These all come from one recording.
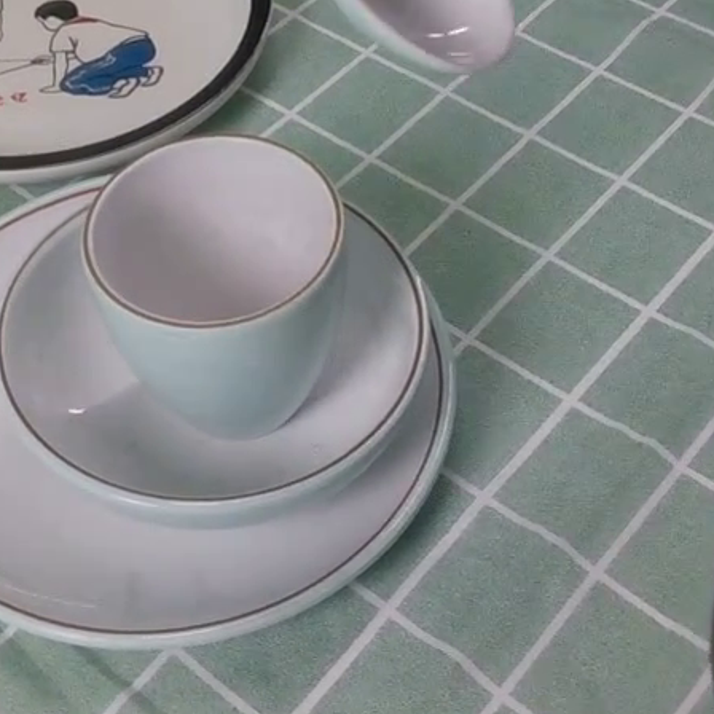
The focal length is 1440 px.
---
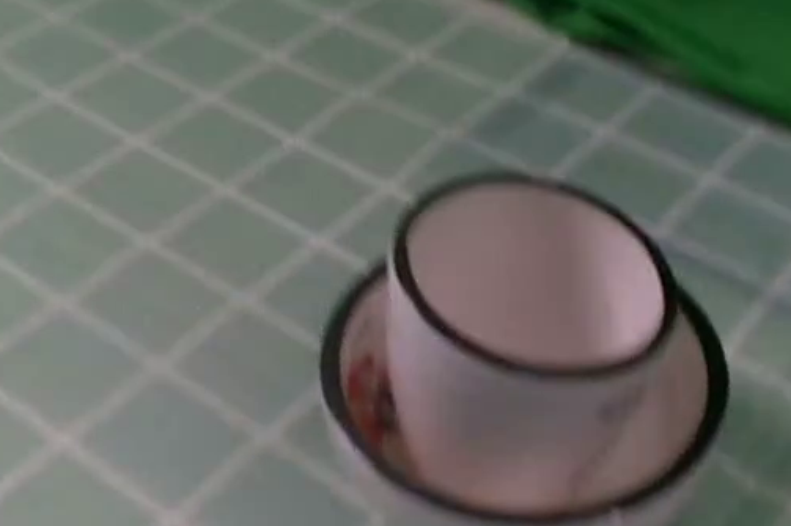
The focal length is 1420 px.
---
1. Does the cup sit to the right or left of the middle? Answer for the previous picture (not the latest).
Left
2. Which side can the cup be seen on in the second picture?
Right
